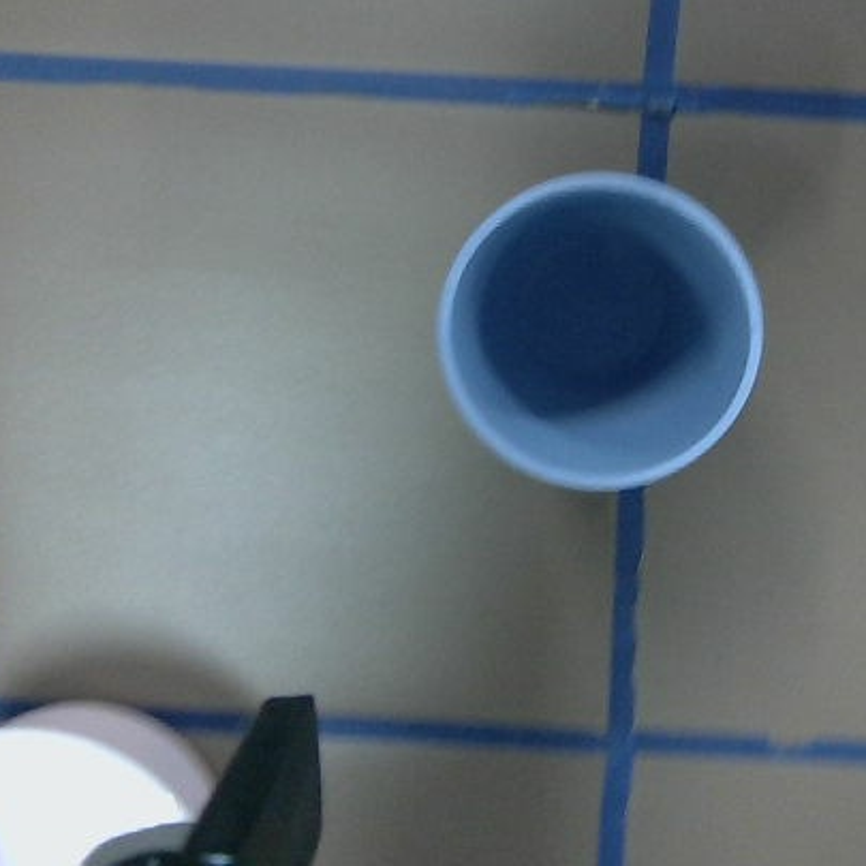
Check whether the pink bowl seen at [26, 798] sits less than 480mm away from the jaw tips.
Yes.
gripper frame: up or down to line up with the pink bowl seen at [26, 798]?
Down.
